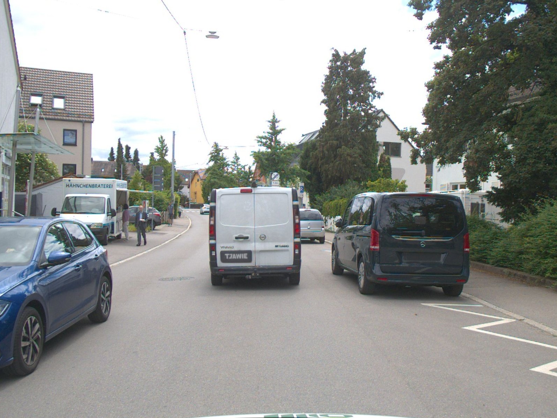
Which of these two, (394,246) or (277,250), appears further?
(277,250)

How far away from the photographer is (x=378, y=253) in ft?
32.4

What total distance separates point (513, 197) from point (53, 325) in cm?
1441

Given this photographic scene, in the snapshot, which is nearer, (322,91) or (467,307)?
(467,307)

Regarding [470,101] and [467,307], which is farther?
[470,101]

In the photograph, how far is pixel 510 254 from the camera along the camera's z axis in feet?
43.7

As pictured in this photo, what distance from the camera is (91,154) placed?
157 ft

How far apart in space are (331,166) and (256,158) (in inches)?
246

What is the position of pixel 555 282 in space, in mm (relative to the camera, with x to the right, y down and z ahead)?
(5425, 1373, 11031)

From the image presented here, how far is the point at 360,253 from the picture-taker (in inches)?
419

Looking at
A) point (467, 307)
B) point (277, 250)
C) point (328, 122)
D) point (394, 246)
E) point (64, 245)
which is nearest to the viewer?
point (64, 245)

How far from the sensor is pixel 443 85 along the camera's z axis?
15.2m

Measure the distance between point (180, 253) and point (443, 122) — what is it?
10701 millimetres

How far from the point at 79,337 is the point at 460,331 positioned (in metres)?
4.72

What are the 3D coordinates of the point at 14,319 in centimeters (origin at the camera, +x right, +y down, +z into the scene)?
(-250, 100, 533)

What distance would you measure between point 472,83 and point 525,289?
239 inches

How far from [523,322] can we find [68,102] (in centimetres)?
4741

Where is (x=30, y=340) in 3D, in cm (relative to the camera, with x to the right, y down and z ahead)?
(-238, 120, 541)

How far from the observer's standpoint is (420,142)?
1762cm

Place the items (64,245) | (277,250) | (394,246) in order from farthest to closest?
(277,250), (394,246), (64,245)

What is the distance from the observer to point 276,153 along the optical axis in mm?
42085

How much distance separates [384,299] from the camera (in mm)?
9865

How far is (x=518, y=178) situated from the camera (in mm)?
13586
